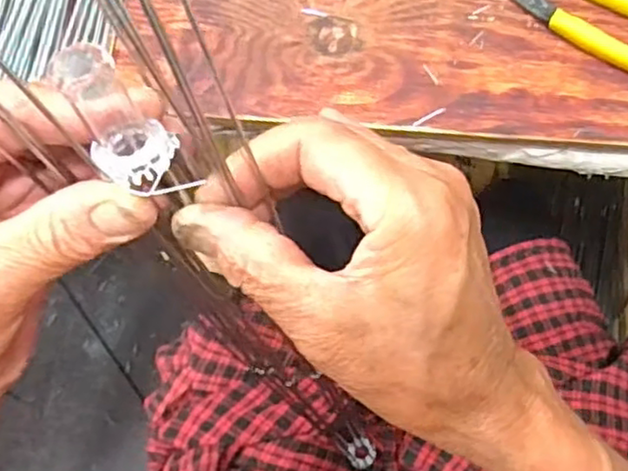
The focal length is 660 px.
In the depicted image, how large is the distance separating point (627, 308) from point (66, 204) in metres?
0.935

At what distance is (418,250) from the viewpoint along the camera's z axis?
199 mm

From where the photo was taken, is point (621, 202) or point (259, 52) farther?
point (621, 202)

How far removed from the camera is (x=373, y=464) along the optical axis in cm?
52.0

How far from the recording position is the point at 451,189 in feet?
0.677

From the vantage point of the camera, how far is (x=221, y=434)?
20.13 inches

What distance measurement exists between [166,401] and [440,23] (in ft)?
1.170

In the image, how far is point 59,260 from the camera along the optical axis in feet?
0.721

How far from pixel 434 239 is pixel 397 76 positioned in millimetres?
212

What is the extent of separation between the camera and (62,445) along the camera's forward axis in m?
1.144

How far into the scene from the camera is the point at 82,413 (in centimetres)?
115.8

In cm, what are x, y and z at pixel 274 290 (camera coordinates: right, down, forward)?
(-1.1, 1.7, 21.4)

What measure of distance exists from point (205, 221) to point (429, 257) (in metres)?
0.074

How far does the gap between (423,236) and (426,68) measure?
21.3cm

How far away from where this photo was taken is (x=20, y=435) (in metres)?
1.166

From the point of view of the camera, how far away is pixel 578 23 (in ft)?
1.161

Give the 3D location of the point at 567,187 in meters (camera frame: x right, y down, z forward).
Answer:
(0.410, -0.078, 1.000)

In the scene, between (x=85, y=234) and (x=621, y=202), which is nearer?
(x=85, y=234)

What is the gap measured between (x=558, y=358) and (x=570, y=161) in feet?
0.639

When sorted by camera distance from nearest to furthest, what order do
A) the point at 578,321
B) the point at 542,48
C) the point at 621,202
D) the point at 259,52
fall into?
the point at 542,48, the point at 259,52, the point at 578,321, the point at 621,202

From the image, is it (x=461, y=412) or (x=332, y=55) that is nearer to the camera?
(x=461, y=412)

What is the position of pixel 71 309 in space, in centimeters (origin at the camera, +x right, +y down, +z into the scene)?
(-39.8, 12.2, 123.0)

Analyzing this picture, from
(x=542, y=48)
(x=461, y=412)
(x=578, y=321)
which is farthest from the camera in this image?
(x=578, y=321)
